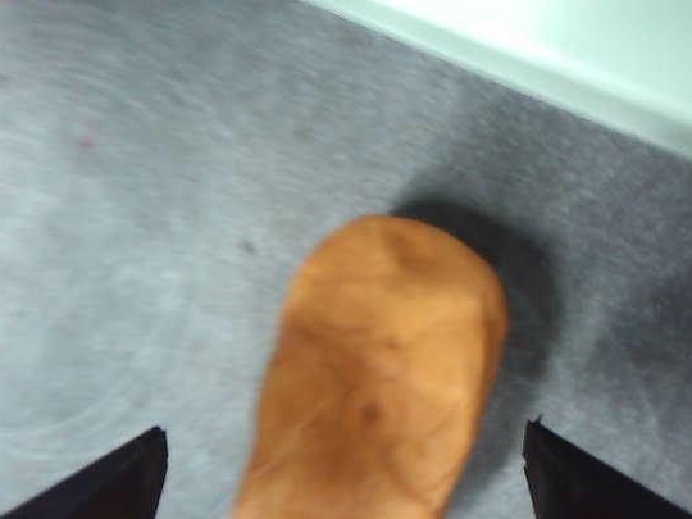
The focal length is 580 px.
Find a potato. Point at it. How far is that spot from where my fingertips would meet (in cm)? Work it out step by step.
Where the fingertips would meet: at (349, 444), depth: about 12.3 cm
Potato: at (381, 372), depth: about 11.5 cm
Forward = object depth - fingertip depth = 11.5 - 12.3 = -0.8 cm
Right of the fingertips: about 0.6 cm
Down from the fingertips: about -1.6 cm
Total distance = sqrt(forward^2 + right^2 + down^2) = sqrt((-0.8)^2 + 0.6^2 + (-1.6)^2) = 1.9 cm
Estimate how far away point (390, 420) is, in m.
0.114
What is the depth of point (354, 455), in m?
0.116
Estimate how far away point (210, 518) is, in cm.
18.4
